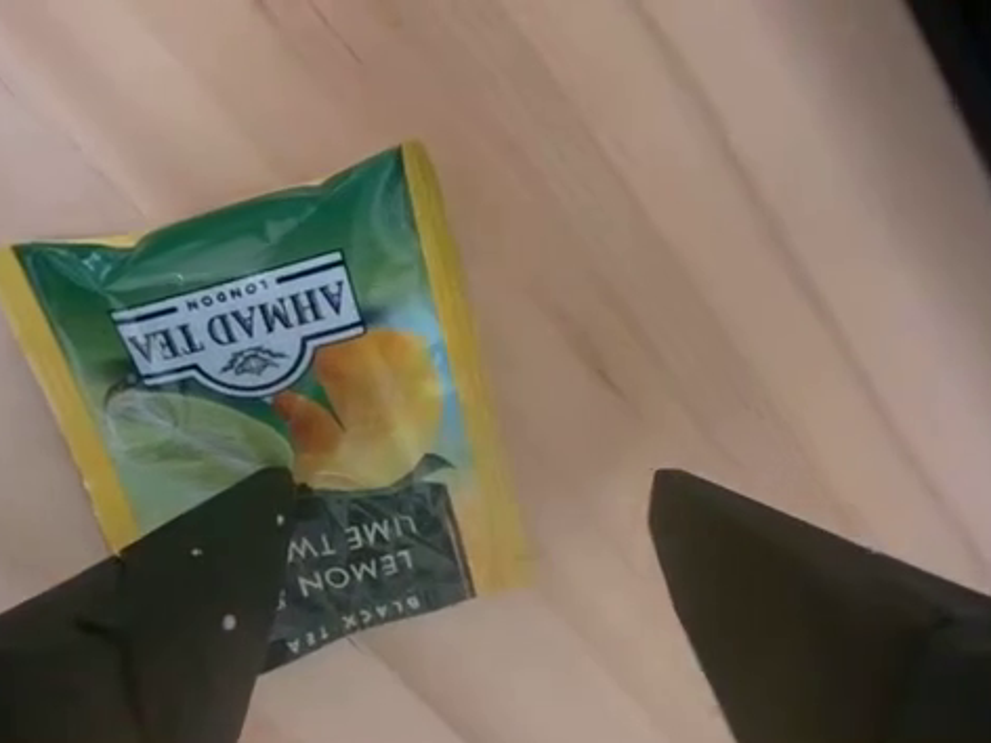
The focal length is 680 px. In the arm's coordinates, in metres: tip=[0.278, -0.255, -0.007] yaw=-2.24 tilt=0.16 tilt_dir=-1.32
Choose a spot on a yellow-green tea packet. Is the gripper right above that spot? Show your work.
Yellow-green tea packet: at (269, 397)
Spot straight below the gripper: (481, 495)
Error right in the picture ≈ -0.032 m
Error up in the picture ≈ 0.018 m
Picture right, in the arm's axes = (cos(yaw), sin(yaw)) = (cos(-2.24), sin(-2.24)) = (-0.620, -0.784)
Picture up, in the arm's axes = (-sin(yaw), cos(yaw)) = (0.784, -0.620)
Move = error right * picture right + error up * picture up = -0.032 * (-0.620, -0.784) + 0.018 * (0.784, -0.620) = (0.034, 0.014) m
Target = tip + move = (0.278, -0.255) + (0.034, 0.014) = (0.312, -0.241) m
Distance to move = sqrt(0.034^2 + 0.014^2) = 0.037 m
Lined up (within 0.02 m)? 0.037 >= 0.02, so no
